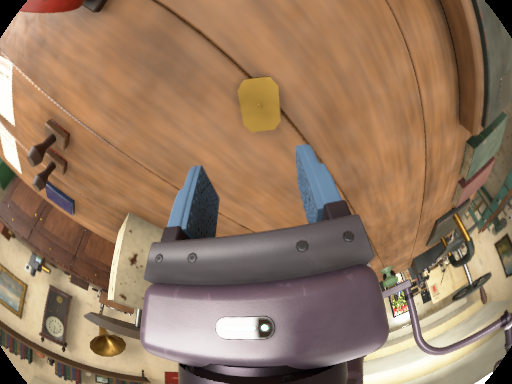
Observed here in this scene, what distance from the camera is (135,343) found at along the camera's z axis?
1243 mm

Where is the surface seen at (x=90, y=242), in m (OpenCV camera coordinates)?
(-1.631, 0.498, 1.189)

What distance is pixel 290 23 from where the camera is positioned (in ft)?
0.36

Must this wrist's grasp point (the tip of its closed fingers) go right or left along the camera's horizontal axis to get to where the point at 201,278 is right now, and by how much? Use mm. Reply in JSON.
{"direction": "left", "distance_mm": 18}

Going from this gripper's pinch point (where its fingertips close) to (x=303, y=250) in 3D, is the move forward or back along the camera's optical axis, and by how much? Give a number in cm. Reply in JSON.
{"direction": "back", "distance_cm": 7.1}

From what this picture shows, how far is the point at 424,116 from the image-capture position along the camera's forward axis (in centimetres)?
16.6

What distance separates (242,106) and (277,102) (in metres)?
0.04

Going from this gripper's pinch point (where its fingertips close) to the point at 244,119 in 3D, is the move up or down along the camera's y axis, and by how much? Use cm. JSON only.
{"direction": "up", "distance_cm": 6.4}

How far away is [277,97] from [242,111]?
0.04 metres

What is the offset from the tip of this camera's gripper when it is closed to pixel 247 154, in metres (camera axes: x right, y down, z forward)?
(-0.008, -0.033, 0.087)

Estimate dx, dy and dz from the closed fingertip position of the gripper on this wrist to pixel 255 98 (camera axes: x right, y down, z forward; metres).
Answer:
(0.002, -0.081, 0.032)

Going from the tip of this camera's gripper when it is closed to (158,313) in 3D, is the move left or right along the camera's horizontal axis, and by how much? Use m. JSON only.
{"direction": "left", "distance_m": 0.035}

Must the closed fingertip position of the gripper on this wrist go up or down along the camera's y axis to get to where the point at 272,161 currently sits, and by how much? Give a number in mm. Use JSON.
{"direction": "up", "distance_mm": 26}

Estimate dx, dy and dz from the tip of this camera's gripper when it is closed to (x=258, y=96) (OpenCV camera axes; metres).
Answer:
(0.005, -0.082, 0.031)

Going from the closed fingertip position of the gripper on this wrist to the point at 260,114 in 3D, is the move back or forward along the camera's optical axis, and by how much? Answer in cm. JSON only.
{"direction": "forward", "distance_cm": 4.5}

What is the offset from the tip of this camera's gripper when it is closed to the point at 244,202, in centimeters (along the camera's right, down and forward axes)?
(-1.6, 2.9, 15.3)

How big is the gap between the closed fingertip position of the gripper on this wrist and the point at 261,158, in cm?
9.8

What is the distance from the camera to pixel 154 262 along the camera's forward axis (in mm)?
67

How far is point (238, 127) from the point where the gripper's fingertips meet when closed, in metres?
0.09

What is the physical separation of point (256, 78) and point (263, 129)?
0.06m
